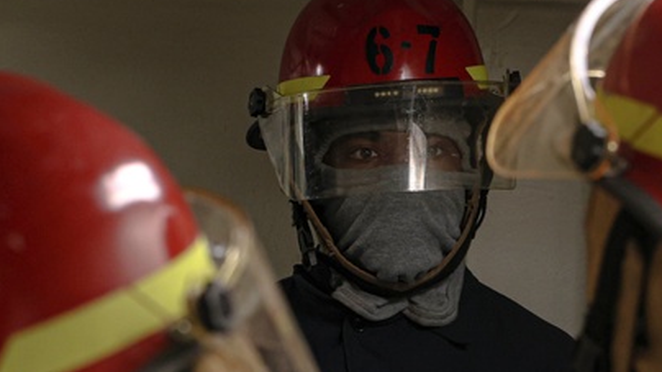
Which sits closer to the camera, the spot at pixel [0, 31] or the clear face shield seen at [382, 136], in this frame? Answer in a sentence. Of the spot at pixel [0, 31] and the clear face shield seen at [382, 136], the lower depth value goes to the clear face shield seen at [382, 136].
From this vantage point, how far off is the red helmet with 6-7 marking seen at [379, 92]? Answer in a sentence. In camera coordinates, the red helmet with 6-7 marking seen at [379, 92] has a depth of 2.46 m.
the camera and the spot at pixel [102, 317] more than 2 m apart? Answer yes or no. no
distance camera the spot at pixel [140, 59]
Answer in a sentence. The depth of the spot at pixel [140, 59] is 3.18 m.
